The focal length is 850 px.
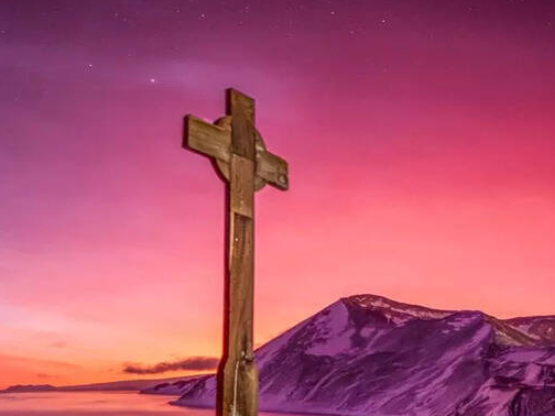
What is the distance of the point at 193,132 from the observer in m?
9.00

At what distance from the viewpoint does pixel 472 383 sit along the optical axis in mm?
76444

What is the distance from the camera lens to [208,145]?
919 cm

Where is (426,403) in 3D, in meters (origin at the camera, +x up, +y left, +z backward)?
(-18.47, -13.94, -78.85)

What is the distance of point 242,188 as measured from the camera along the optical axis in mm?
9686

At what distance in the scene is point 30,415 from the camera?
84747mm

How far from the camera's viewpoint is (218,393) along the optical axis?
879 centimetres

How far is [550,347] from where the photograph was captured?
204ft

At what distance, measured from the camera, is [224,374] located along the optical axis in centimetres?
903

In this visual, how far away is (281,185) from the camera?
10.5 m
